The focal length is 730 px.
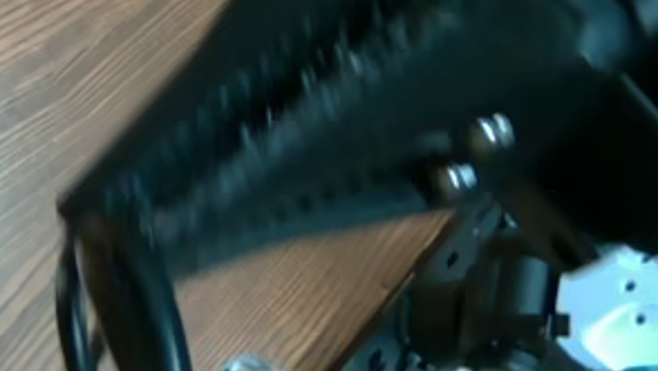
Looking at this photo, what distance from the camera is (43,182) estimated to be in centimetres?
46.4

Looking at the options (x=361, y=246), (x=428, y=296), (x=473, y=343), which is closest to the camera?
(x=473, y=343)

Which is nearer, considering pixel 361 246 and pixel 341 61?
pixel 341 61

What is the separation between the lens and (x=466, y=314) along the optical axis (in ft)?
1.55

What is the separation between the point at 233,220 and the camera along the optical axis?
10.8 centimetres

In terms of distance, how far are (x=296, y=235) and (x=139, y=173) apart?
0.03 m

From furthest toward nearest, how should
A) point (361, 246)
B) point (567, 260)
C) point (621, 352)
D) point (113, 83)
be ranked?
point (361, 246)
point (113, 83)
point (621, 352)
point (567, 260)

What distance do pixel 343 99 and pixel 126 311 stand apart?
1.56 inches

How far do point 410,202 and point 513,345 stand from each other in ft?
1.12

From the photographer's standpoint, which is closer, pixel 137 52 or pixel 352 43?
pixel 352 43

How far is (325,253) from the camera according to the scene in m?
0.57

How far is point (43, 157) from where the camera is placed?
1.534ft

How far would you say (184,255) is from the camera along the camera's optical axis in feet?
0.35

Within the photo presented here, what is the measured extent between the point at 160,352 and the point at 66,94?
441 millimetres

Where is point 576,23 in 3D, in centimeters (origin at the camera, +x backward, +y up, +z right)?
(-9.2, 1.9, 2.9)

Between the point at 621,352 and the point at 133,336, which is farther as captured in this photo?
the point at 621,352

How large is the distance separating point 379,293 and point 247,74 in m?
0.50

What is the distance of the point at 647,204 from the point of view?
0.12 metres

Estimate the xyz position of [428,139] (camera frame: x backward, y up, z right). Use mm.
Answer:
(-103, 6, 13)

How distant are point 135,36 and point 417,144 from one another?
0.46 m

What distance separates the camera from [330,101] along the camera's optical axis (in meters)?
0.10

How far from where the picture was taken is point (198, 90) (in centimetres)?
10.2

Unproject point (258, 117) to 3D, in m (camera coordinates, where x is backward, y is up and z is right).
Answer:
(-0.103, 0.010, -0.010)
